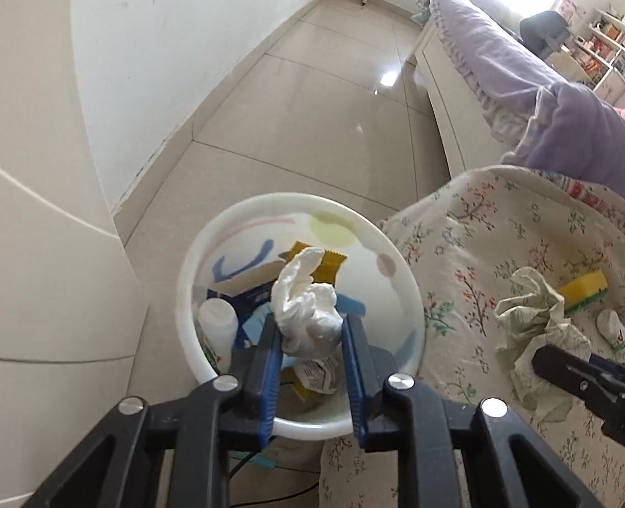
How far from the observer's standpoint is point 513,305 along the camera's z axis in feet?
0.552

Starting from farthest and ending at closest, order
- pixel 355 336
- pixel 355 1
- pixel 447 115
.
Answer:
pixel 355 1, pixel 447 115, pixel 355 336

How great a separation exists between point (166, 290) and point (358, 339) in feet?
1.533

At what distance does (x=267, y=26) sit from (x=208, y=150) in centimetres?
59.1

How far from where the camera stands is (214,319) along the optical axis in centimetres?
24.3

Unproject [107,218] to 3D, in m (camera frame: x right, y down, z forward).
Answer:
(-0.193, -0.032, 0.248)

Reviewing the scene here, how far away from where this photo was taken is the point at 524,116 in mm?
405

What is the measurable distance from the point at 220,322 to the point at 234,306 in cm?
2.8

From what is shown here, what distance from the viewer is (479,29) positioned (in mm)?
676

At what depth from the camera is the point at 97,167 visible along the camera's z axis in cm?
34.3

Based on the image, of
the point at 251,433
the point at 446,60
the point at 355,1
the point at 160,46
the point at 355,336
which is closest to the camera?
the point at 251,433

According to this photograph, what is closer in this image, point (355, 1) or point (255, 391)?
point (255, 391)

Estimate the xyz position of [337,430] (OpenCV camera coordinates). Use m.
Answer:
(0.016, 0.112, 0.175)

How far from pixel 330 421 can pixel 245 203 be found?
0.169m

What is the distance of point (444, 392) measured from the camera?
0.193 metres

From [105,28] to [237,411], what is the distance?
0.390m

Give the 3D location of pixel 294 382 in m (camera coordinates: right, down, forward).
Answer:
(-0.018, 0.132, 0.303)

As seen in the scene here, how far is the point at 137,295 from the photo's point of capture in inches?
15.12

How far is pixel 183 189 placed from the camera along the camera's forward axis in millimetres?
595

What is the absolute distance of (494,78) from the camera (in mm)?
510

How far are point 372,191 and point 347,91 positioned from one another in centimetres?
49.3

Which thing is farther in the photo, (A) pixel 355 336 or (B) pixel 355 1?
(B) pixel 355 1

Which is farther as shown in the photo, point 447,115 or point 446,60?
point 446,60
